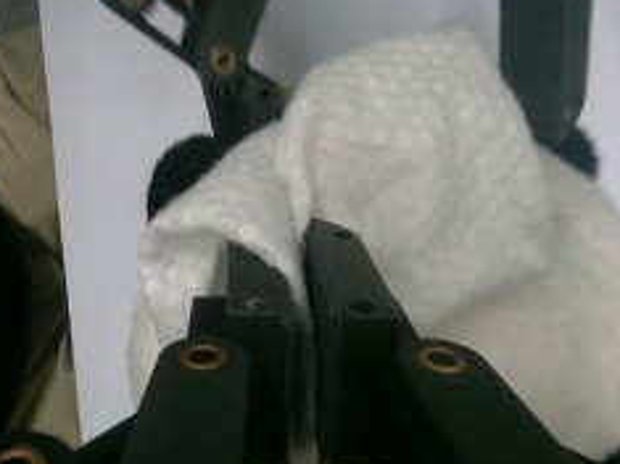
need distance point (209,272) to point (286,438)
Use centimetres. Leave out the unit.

3.2

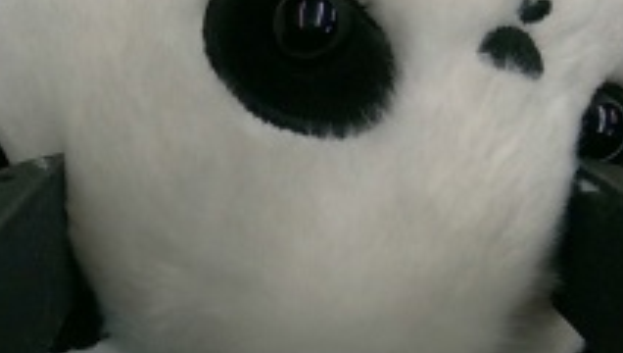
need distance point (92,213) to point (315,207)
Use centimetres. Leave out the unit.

3.4

